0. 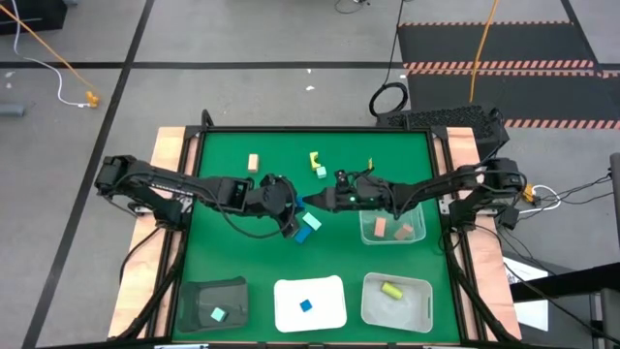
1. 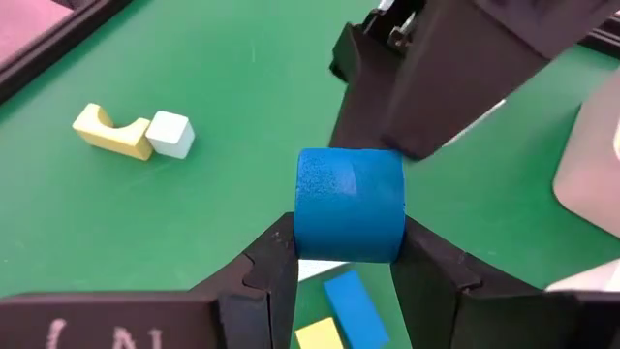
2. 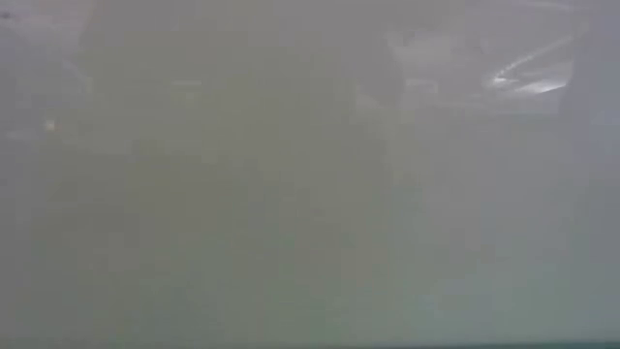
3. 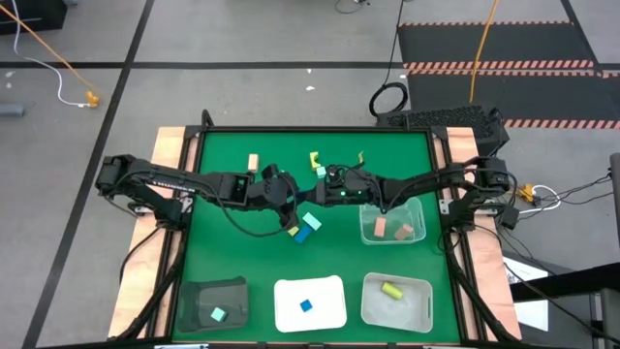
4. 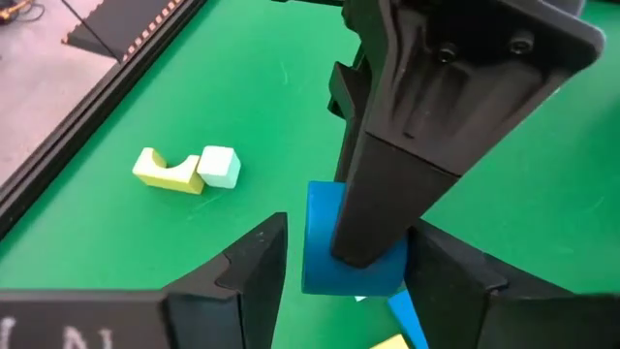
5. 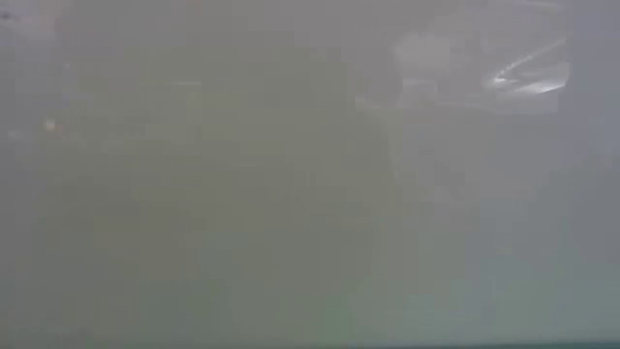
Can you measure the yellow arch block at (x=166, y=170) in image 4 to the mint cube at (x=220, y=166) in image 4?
50 mm
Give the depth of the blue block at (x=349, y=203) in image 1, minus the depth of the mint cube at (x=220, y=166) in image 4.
-204 mm
